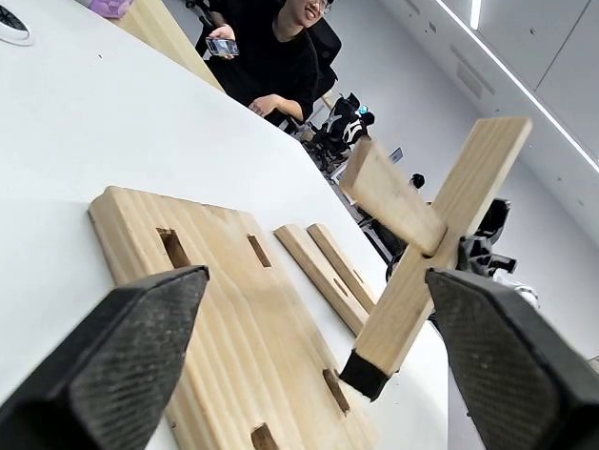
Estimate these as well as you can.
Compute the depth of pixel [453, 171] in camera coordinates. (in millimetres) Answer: 249
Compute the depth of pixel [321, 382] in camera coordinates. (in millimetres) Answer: 219
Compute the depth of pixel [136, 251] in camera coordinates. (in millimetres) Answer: 177
